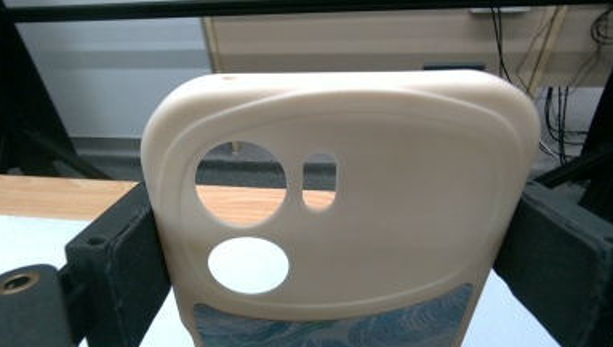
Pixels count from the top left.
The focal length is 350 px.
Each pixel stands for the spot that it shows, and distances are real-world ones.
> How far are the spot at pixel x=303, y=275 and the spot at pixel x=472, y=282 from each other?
~3.9 centimeters
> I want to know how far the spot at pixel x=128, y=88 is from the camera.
~148.2 centimeters
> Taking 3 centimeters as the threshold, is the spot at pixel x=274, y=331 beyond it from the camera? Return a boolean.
true
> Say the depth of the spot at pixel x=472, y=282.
~8.1 centimeters
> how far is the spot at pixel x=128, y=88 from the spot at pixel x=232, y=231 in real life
~164.1 centimeters
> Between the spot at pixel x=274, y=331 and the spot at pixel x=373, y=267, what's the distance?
~2.9 centimeters
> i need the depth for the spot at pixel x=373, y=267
~7.8 centimeters
